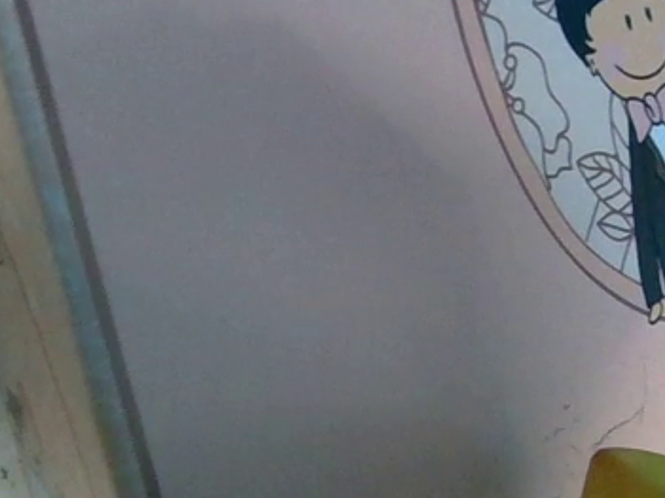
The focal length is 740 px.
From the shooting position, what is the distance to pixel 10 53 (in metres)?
0.063

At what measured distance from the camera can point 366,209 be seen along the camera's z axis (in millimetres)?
86

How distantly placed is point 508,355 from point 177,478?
0.157 feet

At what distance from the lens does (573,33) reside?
11.0 cm

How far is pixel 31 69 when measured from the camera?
6.4cm

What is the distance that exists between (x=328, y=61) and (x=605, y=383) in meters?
0.062

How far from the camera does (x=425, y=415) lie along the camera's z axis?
0.089 meters

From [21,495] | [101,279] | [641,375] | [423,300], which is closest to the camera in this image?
[101,279]

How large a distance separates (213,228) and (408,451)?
36mm

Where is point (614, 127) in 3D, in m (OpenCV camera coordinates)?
(0.042, -0.018, 0.115)

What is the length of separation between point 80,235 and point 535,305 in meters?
0.062

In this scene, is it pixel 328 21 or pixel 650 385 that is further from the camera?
pixel 650 385

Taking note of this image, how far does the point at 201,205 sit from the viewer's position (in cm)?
7.3

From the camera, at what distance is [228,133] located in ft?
0.247

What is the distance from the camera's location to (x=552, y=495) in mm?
102

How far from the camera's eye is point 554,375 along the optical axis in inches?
4.08

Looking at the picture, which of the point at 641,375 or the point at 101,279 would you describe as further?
the point at 641,375

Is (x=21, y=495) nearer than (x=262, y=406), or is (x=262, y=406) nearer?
(x=262, y=406)

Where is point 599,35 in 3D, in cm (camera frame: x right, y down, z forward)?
(4.0, -3.2, 11.4)

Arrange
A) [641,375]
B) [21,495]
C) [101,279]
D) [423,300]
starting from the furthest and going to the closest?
[21,495]
[641,375]
[423,300]
[101,279]

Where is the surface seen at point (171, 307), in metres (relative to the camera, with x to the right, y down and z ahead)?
(-0.016, 0.006, 0.070)
